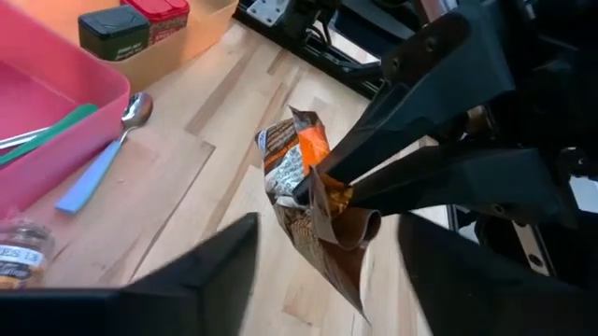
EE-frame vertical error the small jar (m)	down 0.055
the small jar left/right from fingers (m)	left 0.193
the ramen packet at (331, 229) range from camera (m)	0.098
